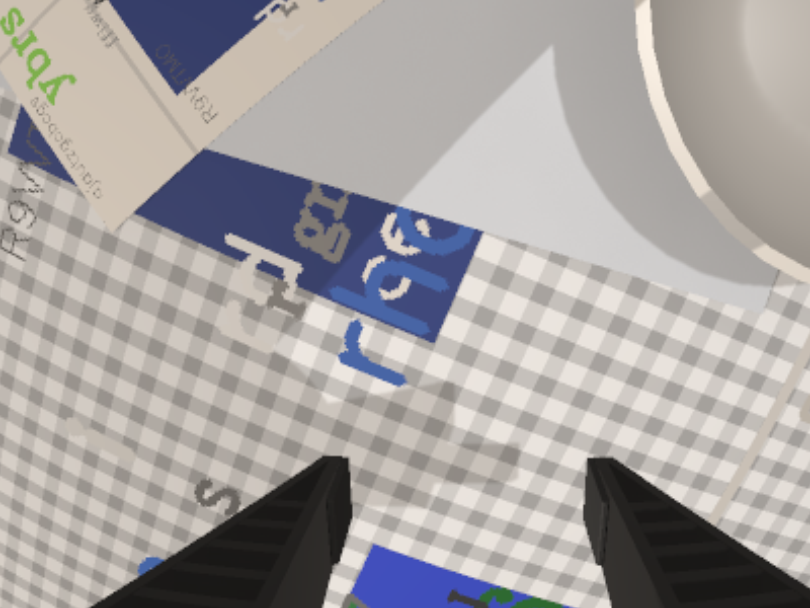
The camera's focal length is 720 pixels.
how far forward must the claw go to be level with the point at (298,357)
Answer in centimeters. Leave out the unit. 6.5
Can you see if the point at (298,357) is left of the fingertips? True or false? True
